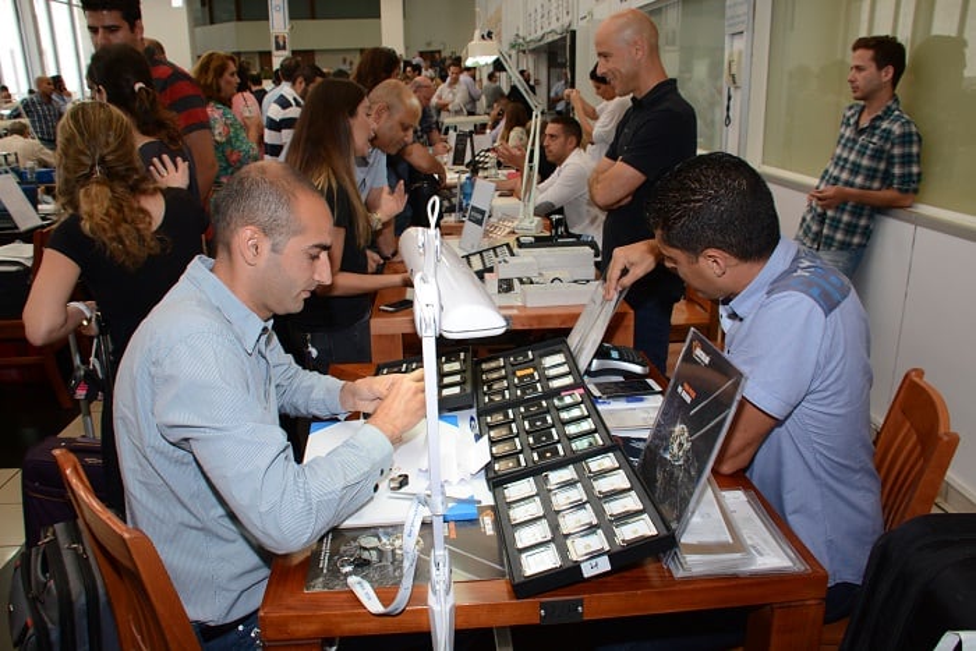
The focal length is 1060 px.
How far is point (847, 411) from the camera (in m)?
1.85
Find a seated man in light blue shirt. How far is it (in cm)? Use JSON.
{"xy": [775, 358], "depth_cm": 179.9}
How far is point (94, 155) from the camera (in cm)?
235.3
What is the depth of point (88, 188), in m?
2.32
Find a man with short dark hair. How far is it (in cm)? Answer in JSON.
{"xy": [236, 407], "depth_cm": 160.0}
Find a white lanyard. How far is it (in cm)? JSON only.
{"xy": [407, 568], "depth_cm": 149.8}
